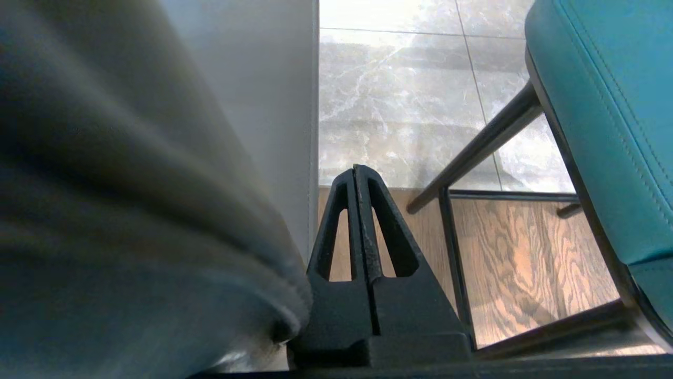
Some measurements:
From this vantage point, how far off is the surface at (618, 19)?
Approx. 11.8 inches.
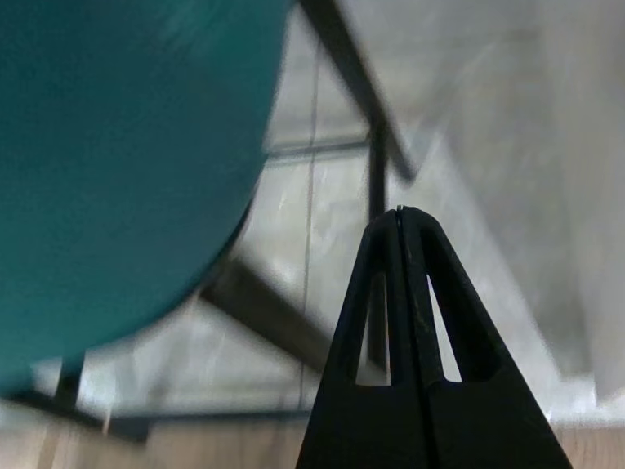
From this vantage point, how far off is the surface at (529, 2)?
Approx. 34.6 inches.
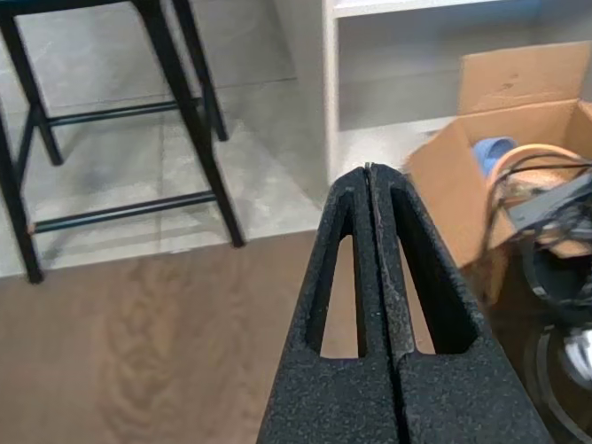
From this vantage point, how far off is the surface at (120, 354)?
Approx. 40.1 inches.
